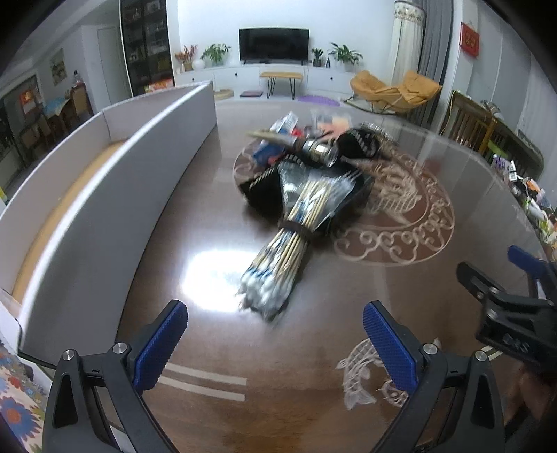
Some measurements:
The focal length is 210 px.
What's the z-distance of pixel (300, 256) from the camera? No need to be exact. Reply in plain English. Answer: Its depth is about 19 centimetres.
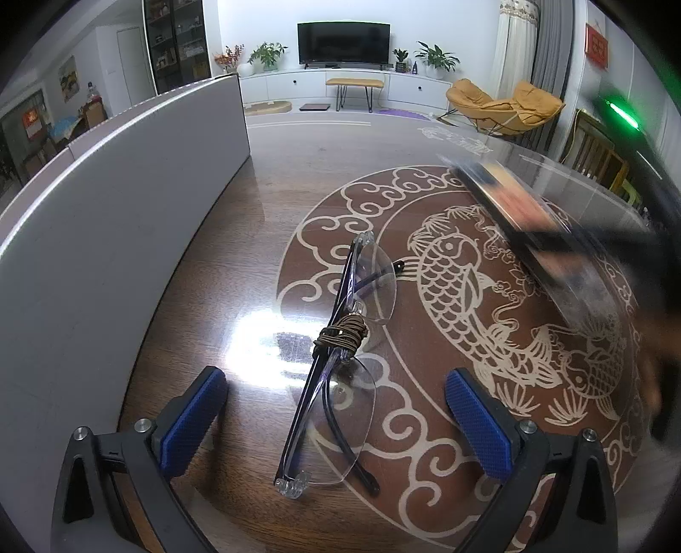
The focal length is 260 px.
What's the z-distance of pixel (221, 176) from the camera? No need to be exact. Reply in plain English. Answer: Its depth is about 19 centimetres.
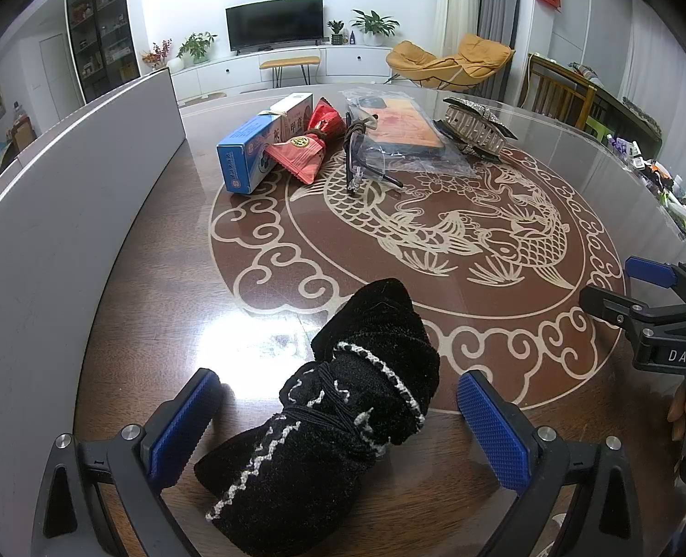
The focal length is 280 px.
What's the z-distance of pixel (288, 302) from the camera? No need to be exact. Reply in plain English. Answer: Its depth is about 13 centimetres.
